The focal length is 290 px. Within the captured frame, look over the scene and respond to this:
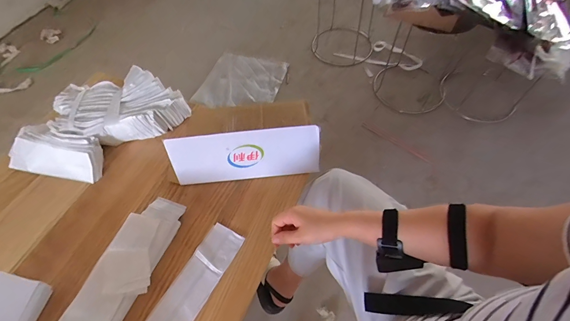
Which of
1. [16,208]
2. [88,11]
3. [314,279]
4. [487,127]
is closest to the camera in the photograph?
[16,208]

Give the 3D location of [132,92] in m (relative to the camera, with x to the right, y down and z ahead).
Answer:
(-0.394, -0.174, 0.747)

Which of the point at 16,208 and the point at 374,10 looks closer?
the point at 16,208

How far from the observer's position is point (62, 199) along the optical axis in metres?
0.706

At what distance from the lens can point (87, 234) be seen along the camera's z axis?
645 mm

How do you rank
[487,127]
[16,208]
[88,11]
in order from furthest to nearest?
[88,11]
[487,127]
[16,208]

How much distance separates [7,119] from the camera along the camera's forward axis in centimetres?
158.4

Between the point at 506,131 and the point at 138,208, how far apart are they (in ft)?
4.994

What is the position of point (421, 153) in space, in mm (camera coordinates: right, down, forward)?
(586, -29, 1242)

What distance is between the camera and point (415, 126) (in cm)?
142.6

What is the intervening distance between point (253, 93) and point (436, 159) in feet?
3.058

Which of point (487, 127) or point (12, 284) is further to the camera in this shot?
point (487, 127)

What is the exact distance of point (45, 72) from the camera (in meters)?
1.709

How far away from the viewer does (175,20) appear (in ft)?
6.711

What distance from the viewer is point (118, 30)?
1969 mm

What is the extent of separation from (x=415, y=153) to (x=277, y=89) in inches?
29.87

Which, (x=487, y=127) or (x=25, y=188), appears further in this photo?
(x=487, y=127)

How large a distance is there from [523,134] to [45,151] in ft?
5.886

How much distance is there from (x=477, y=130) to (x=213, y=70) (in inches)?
54.73

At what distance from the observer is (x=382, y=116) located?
1.433 m

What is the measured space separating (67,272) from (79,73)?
58.50 inches

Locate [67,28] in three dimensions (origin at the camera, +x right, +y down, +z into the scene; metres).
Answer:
(-1.494, -0.908, 1.988)

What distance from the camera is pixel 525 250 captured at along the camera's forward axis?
1.125 feet
